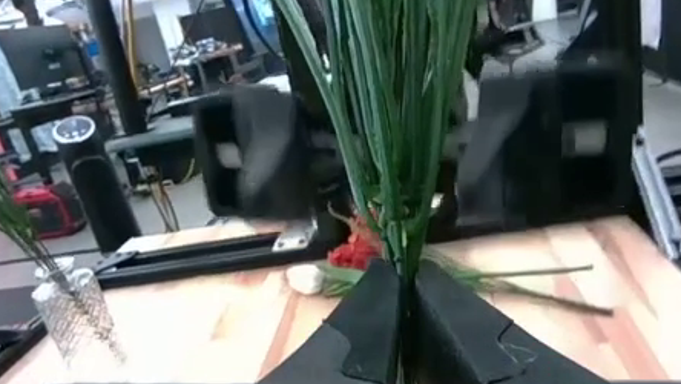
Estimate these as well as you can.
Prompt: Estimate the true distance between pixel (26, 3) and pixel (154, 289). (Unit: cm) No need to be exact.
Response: 452 centimeters

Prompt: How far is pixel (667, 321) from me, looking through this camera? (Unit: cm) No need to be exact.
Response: 40 centimeters

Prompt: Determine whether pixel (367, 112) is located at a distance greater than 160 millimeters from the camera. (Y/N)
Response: N

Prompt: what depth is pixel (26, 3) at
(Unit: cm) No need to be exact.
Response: 416 centimeters

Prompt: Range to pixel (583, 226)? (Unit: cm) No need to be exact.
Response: 58 centimeters

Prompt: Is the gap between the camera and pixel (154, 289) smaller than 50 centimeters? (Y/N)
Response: N

